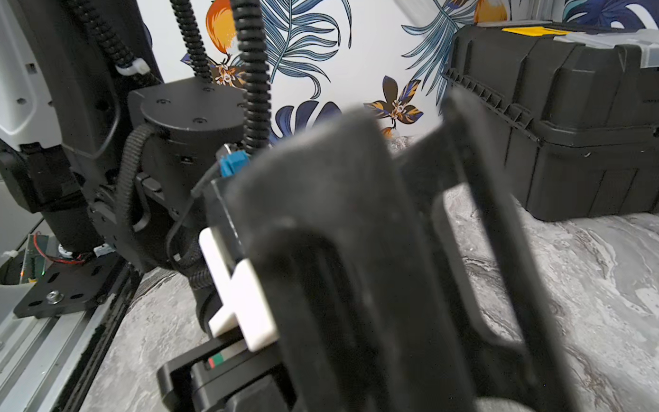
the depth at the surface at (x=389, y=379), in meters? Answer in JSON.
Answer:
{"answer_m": 0.050}
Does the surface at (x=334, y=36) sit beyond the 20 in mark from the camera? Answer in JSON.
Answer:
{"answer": true}
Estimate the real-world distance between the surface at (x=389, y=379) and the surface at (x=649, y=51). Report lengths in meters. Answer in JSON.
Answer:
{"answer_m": 0.411}
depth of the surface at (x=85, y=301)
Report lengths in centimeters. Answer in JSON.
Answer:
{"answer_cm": 32.9}
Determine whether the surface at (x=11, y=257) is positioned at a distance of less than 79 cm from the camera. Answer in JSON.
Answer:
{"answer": true}
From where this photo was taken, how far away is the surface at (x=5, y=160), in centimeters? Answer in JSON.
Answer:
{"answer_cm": 31.2}
